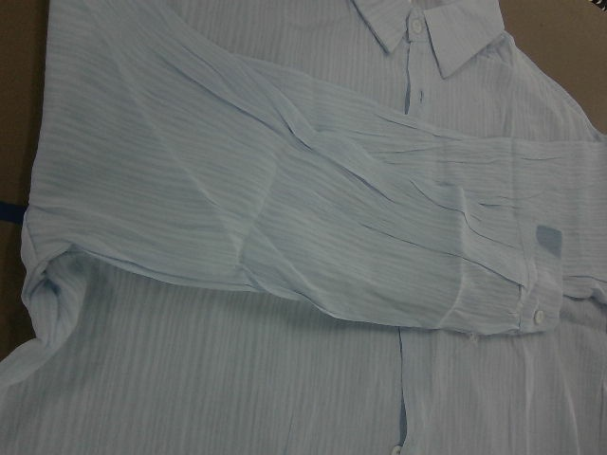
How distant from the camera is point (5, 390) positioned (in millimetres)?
223

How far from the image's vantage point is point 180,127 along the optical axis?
0.29m

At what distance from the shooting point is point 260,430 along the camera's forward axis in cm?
28.0

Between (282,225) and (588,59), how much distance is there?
46.8cm

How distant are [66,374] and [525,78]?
48.6cm

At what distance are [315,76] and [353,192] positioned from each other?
95 mm

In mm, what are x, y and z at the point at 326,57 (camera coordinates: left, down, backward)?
(-18, -137, -349)

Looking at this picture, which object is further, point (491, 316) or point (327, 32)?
point (491, 316)

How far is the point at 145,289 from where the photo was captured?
10.26 inches

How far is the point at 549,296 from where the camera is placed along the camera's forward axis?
413mm

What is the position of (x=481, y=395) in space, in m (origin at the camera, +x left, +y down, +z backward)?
(-0.148, 0.138, -0.367)

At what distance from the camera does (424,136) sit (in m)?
0.38

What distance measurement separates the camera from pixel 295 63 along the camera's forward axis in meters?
0.34

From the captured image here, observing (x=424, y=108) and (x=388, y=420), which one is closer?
(x=388, y=420)

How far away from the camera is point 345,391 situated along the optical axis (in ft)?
1.02

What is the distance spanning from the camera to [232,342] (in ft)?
0.92

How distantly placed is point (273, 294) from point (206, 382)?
0.228ft

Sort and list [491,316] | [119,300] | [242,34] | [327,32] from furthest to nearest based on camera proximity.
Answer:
[491,316]
[327,32]
[242,34]
[119,300]

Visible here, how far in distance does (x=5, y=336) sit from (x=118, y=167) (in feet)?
0.36

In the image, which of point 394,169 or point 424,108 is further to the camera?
point 424,108

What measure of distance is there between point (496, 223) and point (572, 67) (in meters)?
0.25

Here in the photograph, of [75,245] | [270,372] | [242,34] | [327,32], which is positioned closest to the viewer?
[75,245]

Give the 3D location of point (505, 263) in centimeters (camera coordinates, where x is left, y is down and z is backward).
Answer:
(-17.8, 2.9, -39.1)
